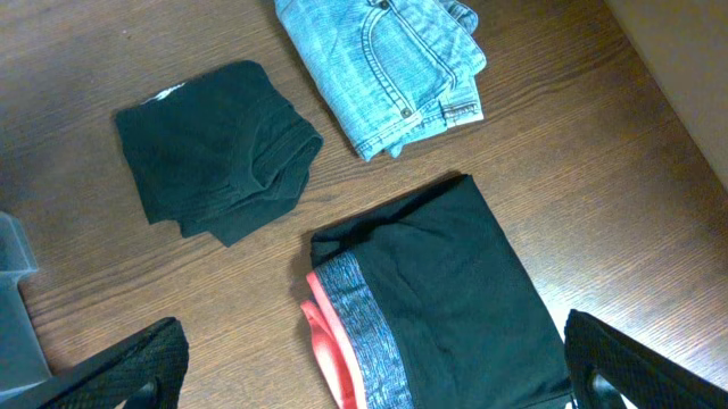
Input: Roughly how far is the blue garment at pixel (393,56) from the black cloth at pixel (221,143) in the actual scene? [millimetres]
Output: I get 181 mm.
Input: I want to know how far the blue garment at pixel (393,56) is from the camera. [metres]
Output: Somewhere near 0.353 m.
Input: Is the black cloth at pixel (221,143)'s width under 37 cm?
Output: Yes.
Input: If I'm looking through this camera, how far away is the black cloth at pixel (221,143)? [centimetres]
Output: I'd say 33.6 cm.
